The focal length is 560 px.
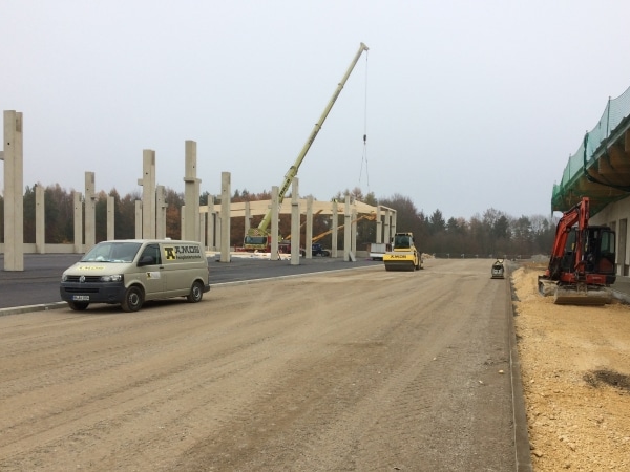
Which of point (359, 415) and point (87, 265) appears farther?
point (87, 265)

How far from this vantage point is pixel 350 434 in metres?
5.21

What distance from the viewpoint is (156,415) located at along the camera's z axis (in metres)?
5.73

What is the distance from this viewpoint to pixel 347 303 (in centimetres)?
1704

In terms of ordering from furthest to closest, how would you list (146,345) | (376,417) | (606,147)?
(606,147) → (146,345) → (376,417)

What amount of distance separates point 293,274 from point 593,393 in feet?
83.6

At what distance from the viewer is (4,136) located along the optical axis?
2537 centimetres

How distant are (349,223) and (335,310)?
4425 centimetres

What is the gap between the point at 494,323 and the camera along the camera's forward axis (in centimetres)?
1311

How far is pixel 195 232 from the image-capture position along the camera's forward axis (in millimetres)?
33554

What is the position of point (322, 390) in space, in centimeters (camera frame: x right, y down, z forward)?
(10, 187, 680)

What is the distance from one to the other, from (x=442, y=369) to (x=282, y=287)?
49.9ft

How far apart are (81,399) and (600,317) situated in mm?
12748

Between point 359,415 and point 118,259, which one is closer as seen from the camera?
point 359,415

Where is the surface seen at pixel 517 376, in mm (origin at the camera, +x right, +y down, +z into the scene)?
(2689, 1865, 7418)

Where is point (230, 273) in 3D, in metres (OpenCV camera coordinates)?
(-4.58, 2.03, 30.80)

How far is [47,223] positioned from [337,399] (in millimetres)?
78532

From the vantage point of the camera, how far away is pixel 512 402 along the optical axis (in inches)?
246

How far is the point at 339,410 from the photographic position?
5.97 metres

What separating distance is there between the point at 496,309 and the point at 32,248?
4954cm

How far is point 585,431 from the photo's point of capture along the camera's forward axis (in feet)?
17.2

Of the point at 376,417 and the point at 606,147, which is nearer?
the point at 376,417

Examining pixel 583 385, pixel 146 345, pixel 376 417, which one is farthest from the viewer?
pixel 146 345
